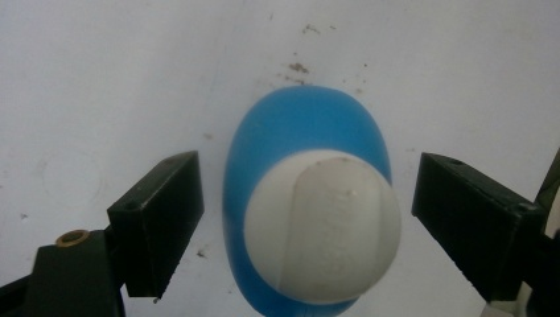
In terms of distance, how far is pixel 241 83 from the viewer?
23.7cm

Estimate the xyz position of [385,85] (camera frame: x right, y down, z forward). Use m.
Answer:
(0.089, -0.061, 0.239)

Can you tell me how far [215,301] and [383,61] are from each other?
0.253m

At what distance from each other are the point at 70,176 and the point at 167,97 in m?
0.108

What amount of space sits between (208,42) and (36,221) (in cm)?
21.3

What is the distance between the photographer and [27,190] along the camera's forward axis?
0.795ft

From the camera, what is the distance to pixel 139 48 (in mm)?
234

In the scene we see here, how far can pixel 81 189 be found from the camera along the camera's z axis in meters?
0.243

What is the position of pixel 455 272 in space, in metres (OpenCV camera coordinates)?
(0.157, 0.102, 0.253)

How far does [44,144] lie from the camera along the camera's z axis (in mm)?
239

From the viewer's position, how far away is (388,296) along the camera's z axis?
0.253 metres

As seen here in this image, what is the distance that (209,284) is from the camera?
0.821ft

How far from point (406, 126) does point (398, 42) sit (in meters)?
0.069

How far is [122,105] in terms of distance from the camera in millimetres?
237

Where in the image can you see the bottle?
(304, 132)
